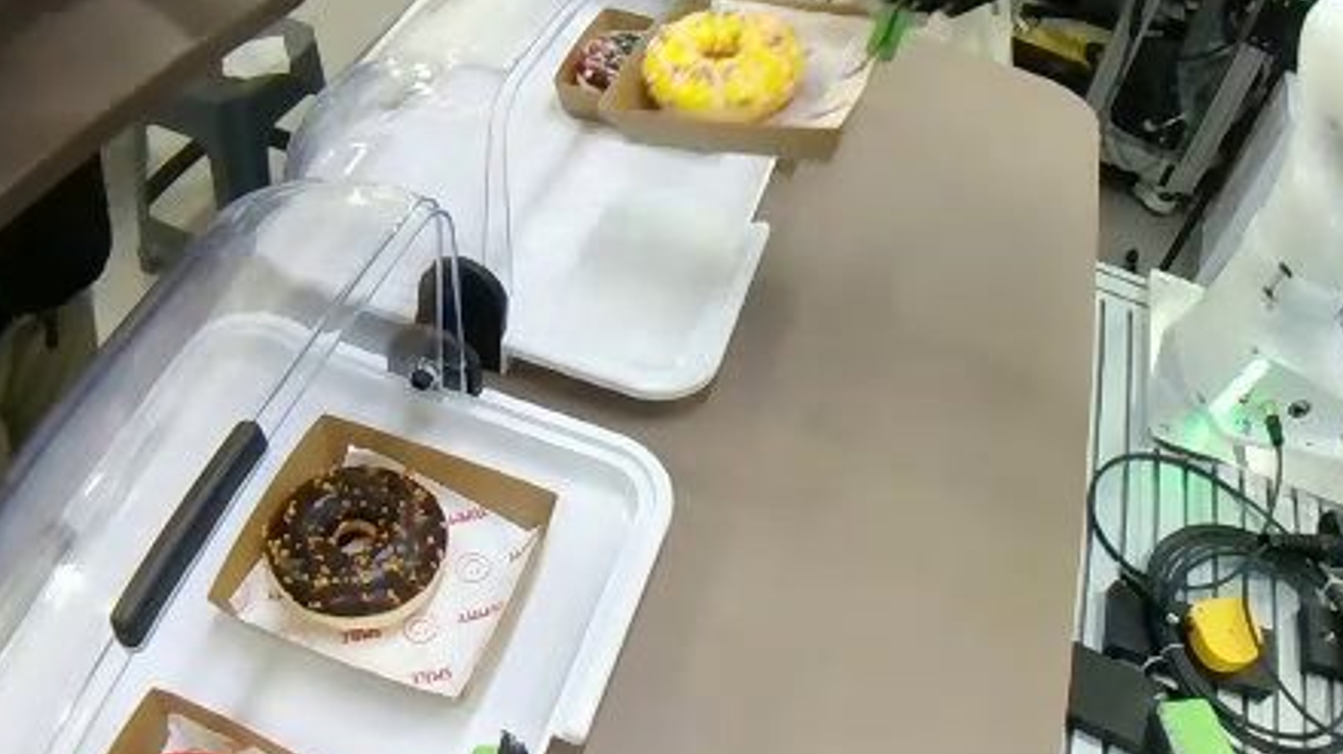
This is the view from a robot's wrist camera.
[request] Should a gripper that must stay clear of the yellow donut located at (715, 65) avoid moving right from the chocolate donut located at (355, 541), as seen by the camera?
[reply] yes
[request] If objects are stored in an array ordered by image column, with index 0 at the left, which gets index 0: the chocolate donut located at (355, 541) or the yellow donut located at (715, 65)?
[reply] the chocolate donut
